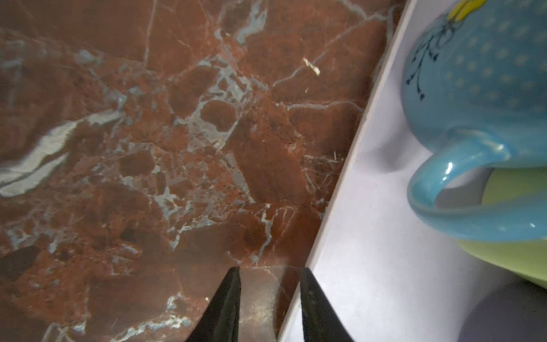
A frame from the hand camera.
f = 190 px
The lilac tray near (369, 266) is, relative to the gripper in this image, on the right.
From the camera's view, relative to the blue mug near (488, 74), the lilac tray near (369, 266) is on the left.
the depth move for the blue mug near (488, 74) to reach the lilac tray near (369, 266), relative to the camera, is farther
